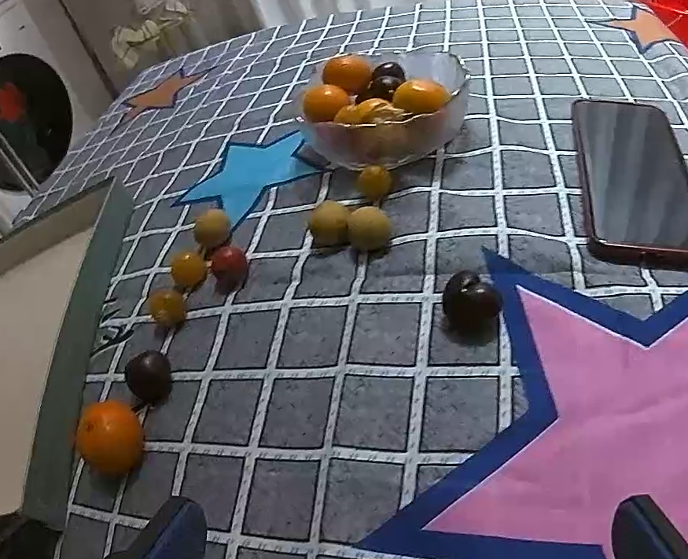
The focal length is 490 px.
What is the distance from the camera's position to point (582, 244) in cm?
24.3

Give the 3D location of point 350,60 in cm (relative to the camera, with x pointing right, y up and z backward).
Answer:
(0.0, 16.5, -33.7)

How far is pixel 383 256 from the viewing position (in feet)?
0.892

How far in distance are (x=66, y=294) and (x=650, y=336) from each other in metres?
0.403

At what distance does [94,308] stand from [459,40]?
42.4cm

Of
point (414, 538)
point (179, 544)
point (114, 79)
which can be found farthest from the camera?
point (114, 79)

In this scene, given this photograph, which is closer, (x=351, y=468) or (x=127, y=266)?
(x=351, y=468)

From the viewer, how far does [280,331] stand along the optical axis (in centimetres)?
25.7

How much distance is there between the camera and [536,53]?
0.408 meters

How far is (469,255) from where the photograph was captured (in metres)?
0.254

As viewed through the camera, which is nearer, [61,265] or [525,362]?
[525,362]

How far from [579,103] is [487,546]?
1.029ft

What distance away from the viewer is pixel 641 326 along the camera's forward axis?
198 millimetres

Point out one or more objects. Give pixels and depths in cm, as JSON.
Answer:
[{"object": "dark phone", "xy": [640, 176], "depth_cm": 25.6}, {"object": "dark plum", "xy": [149, 374], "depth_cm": 24.6}]

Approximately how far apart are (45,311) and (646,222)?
43.3cm

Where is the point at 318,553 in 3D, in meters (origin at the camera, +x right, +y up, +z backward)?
(-0.013, -0.110, -0.175)

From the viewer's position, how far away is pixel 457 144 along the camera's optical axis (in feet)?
1.076

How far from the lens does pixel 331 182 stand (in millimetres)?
333
